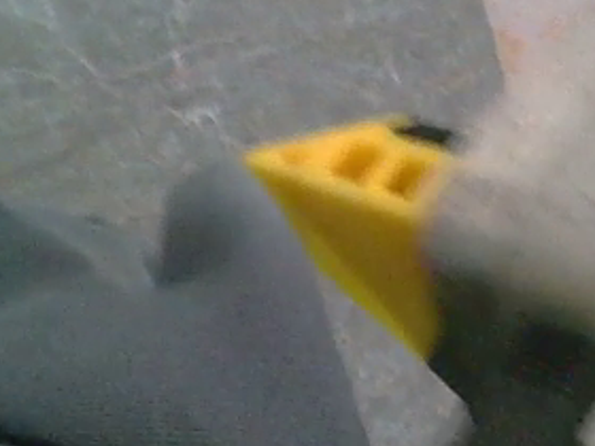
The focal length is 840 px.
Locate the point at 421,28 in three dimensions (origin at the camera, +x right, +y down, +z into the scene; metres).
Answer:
(0.092, -0.142, 0.617)

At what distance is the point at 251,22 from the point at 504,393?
0.418m

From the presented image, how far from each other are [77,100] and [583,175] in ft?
1.063

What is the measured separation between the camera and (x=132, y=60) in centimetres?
40.2

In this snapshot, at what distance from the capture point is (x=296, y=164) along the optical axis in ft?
0.587

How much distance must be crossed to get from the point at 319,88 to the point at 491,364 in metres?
0.438

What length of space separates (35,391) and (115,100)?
0.300m

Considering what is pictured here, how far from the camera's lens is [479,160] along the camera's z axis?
8.2 centimetres

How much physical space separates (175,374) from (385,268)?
8.3 cm

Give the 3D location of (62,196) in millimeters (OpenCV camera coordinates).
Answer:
(-96, -10, 353)

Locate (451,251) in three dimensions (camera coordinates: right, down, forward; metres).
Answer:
(0.014, 0.003, 0.076)

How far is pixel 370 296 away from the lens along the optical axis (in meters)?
0.185

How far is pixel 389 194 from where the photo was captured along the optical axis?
6.50 inches

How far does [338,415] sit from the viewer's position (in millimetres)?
93

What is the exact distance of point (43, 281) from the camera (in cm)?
25.9

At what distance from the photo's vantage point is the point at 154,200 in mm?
387

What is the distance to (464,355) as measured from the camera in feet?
0.260
